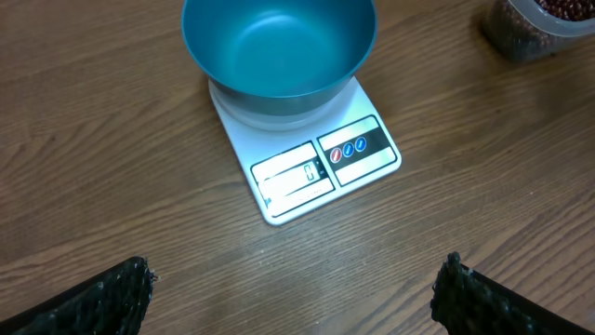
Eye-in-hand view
spatial distance the spot at pixel column 558, row 146 to the spot at pixel column 101, row 315 (cm) = 43.3
Euclidean the spot at pixel column 365, row 210–the spot at pixel column 437, row 149 (cm) = 10.9
the spot at pixel column 101, row 315 or the spot at pixel column 437, row 149 in front = spot at pixel column 101, row 315
the spot at pixel column 480, row 92 depth (cm) = 35.7
